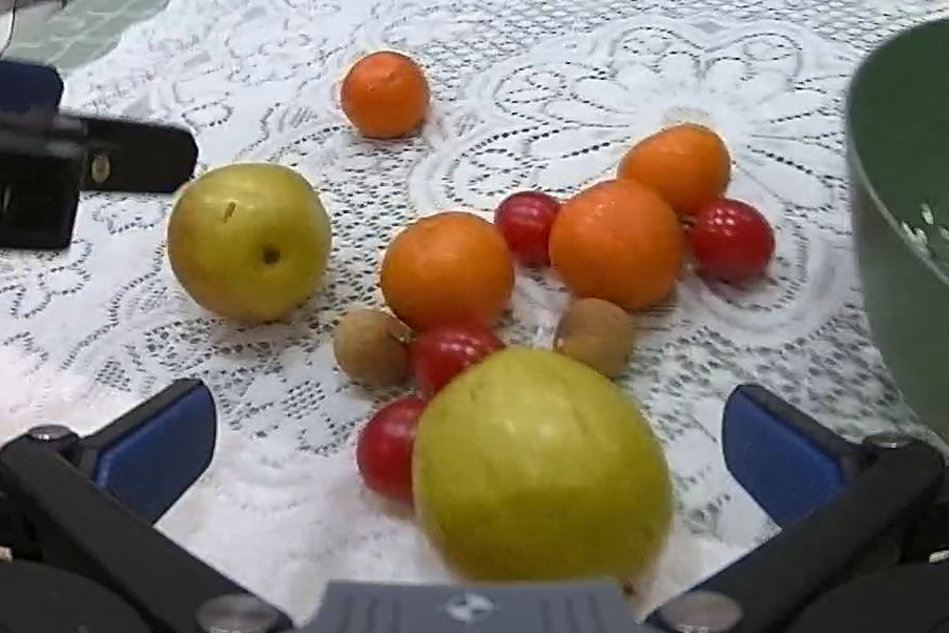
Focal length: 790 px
**Quick check: the tangerine at [615, 245] wider than 7 centimeters? Write 1 for yes and 0 for no.**
0

**I'd like the distance from the camera to the tangerine at [615, 245]. Tell me briefly.**
Depth: 25.8 centimeters.

